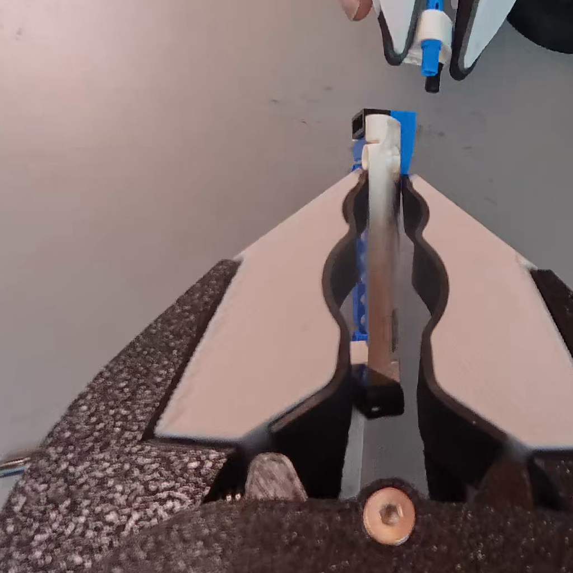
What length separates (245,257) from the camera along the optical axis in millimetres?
102

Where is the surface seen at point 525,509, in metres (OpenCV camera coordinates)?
(0.028, 0.026, 0.051)

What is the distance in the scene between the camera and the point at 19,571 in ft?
0.206

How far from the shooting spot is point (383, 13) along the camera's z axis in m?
0.118

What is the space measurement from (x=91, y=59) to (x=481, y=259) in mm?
185

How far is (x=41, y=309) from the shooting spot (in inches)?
6.89

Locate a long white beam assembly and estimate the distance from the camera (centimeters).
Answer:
[381,245], 12.6 centimeters

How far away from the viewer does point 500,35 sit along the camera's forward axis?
9.32 inches

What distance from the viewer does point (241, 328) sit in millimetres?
86

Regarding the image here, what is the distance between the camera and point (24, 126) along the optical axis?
18.9cm

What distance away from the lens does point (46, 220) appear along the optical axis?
0.182 metres

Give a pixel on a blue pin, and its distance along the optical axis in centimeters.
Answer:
[430, 59], 11.4 centimeters

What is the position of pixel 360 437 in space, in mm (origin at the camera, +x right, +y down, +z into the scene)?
(30, 55, 176)
